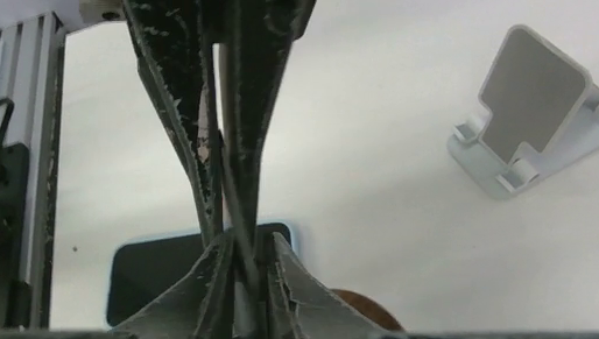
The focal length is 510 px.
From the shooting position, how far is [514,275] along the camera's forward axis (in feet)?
1.14

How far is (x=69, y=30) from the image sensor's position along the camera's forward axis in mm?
632

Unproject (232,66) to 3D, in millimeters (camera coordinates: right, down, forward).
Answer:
(-17, -26, 127)

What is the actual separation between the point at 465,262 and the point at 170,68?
289mm

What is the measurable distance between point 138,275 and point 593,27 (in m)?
0.43

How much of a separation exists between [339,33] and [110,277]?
0.31m

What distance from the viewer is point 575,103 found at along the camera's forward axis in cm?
31.0

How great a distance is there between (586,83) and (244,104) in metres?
0.24

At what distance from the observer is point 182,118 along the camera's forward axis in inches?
5.10

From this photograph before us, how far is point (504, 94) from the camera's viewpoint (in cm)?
35.7

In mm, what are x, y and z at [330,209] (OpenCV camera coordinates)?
(23, 31, 396)

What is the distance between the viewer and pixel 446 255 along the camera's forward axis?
1.182ft

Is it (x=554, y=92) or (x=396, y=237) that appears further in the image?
(x=396, y=237)

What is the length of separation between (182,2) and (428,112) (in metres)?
0.34

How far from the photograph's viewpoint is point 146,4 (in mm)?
112

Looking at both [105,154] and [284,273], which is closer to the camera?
[284,273]

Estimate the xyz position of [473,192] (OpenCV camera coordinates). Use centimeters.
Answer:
(12.7, 1.7, 38.4)

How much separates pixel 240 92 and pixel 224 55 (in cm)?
1.0

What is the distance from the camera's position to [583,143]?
0.39m

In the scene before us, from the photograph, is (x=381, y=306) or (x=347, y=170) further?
(x=347, y=170)

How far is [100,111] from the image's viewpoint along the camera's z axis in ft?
1.64

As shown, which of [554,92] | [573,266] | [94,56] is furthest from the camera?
[94,56]

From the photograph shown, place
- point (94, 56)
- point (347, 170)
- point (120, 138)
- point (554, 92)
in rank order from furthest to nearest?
point (94, 56) > point (120, 138) > point (347, 170) > point (554, 92)
